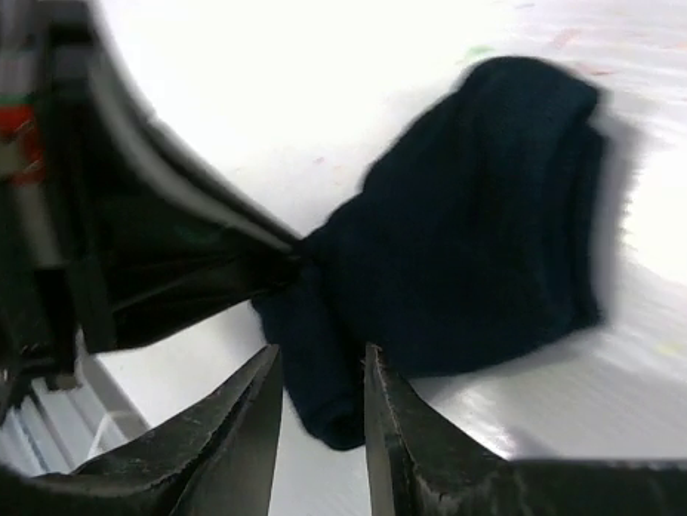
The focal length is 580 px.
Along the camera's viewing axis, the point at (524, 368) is 17.5 centimetres out.
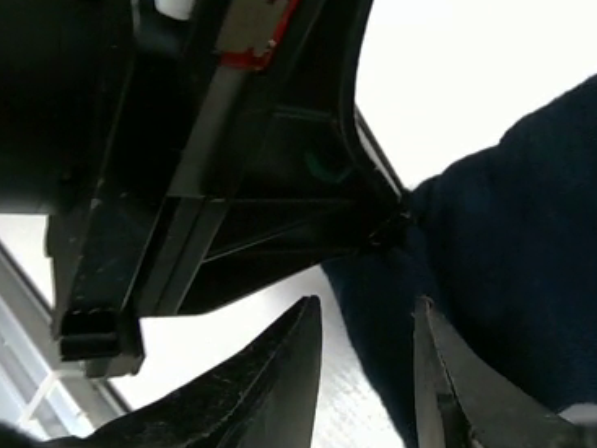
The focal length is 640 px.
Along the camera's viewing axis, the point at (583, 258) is 16.6 centimetres out.
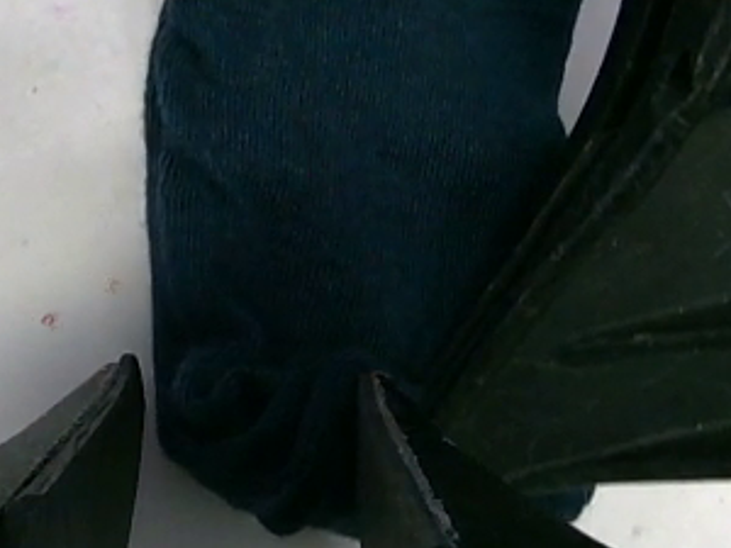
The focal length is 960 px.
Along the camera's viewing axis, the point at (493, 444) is 15.4 centimetres out.
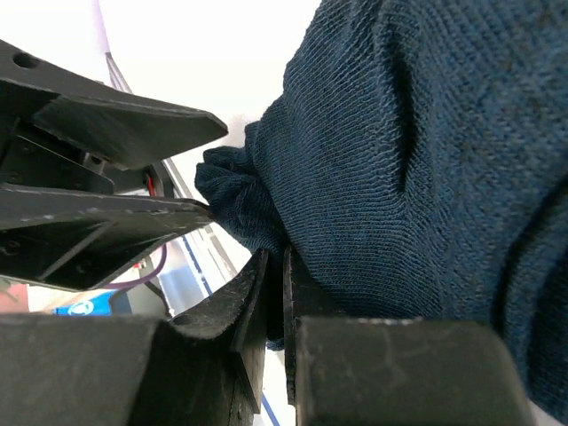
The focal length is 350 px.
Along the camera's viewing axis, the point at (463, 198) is 6.2 centimetres out.
